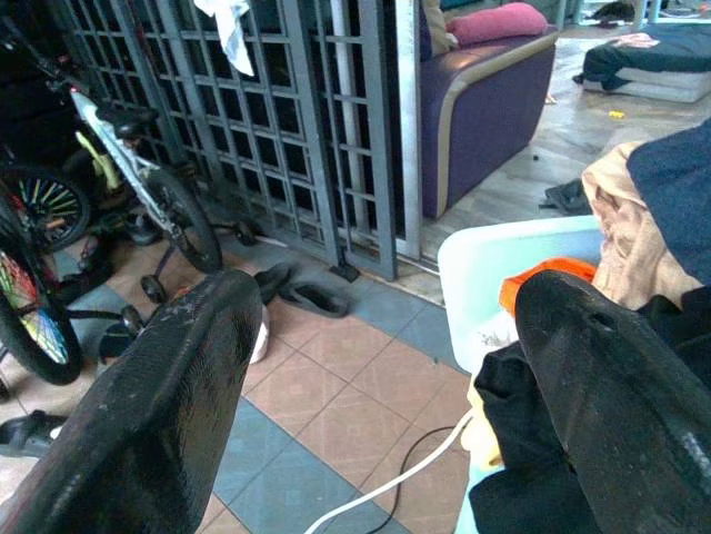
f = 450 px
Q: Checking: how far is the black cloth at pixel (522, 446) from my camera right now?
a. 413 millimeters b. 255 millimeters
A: b. 255 millimeters
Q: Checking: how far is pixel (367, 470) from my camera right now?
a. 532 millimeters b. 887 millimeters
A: b. 887 millimeters
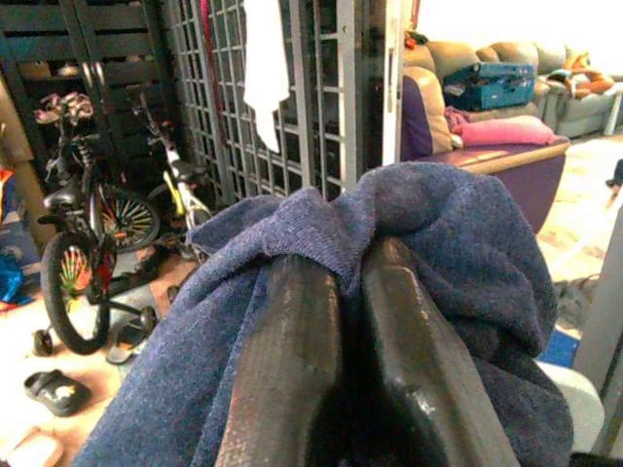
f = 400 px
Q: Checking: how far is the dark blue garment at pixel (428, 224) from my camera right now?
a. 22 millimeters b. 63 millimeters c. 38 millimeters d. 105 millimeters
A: d. 105 millimeters
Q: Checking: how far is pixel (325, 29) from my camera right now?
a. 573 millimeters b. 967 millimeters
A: b. 967 millimeters
